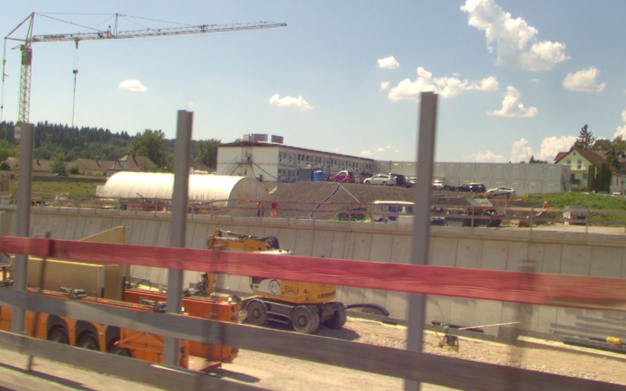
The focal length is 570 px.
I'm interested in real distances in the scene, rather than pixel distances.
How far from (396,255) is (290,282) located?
959cm

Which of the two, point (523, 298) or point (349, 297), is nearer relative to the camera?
point (523, 298)

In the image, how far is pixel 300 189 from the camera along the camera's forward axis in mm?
71437

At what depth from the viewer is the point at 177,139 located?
437 inches

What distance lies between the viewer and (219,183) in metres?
79.3

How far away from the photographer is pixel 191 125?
11.3 meters

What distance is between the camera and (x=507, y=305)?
28108 millimetres

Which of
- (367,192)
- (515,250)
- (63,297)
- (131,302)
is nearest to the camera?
(63,297)

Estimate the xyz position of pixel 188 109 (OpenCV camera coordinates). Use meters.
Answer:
(-2.39, -1.59, 10.96)

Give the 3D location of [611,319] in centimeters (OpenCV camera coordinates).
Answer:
(1346, 536, 2572)

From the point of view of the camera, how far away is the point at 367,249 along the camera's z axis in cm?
3253

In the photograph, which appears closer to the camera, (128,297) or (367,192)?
(128,297)

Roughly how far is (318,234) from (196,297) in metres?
16.8

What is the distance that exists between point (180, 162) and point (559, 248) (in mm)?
22055

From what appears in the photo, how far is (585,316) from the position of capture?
86.3 ft

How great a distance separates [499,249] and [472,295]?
2.64 m

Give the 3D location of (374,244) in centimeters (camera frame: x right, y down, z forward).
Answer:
(349, 263, 3238)

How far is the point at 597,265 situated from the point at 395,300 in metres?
10.1

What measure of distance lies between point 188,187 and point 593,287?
2200 cm

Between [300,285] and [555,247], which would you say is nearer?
[300,285]

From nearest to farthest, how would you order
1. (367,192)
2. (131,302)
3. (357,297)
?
(131,302)
(357,297)
(367,192)

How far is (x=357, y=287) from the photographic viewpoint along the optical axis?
106ft

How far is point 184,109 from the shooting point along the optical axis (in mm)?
10951
